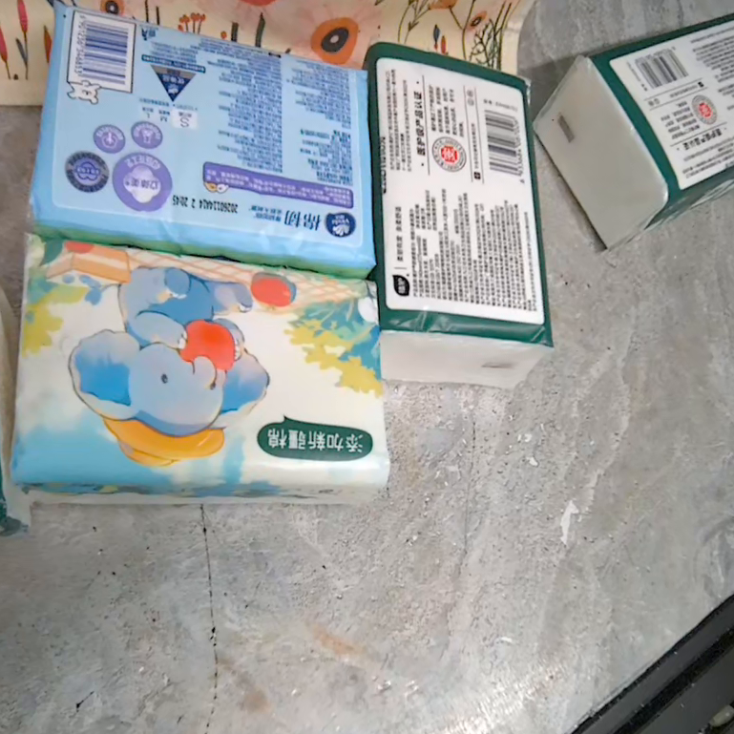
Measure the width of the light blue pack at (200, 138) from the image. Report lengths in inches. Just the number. 5.2
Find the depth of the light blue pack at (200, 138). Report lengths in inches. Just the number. 10.4
